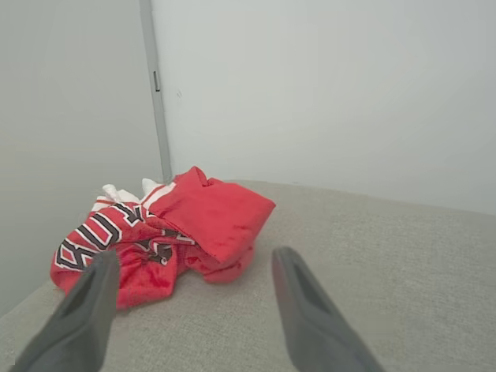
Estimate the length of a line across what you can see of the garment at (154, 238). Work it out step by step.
Real size: about 19.6 cm
Opposite edges: (52, 260), (269, 215)
Size in the image = sqrt((269 - 52)^2 + (260 - 215)^2) = 222 px
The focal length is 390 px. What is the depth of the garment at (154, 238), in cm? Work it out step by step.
Depth = focal length * real size / size in the image = 390 * 19.6 / 222 = 34.4 cm
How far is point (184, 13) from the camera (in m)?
0.678
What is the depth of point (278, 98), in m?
0.666
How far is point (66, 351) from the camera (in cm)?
7.5
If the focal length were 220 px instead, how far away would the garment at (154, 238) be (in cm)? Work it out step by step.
Depth = focal length * real size / size in the image = 220 * 19.6 / 222 = 19.4 cm
